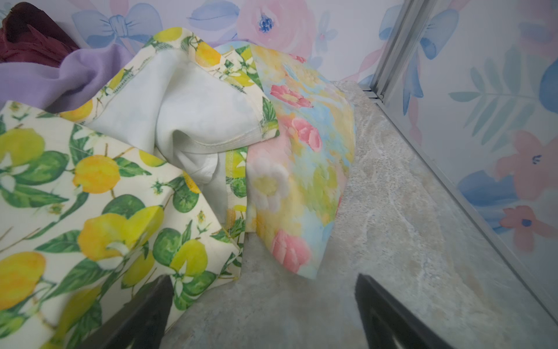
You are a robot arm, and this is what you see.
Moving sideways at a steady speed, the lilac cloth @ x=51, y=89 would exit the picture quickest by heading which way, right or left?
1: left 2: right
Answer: 1
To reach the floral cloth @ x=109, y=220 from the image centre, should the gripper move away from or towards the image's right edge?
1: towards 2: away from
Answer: 2
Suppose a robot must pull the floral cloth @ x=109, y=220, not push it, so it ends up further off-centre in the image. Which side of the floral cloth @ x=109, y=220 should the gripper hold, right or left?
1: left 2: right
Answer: 1
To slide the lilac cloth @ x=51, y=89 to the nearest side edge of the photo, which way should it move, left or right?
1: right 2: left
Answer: 2
